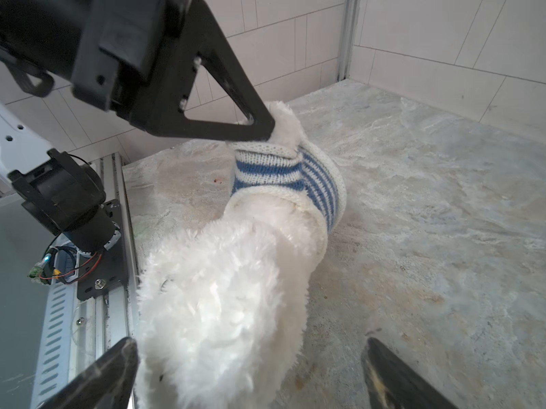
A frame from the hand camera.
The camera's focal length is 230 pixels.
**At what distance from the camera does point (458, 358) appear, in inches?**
9.7 in.

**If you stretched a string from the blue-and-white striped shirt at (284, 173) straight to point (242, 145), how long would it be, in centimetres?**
3.5 cm.

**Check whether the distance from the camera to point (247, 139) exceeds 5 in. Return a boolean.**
True

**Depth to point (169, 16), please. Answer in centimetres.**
10.2 cm.

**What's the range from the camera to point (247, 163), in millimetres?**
168 mm.

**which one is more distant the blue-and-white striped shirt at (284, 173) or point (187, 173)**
Point (187, 173).

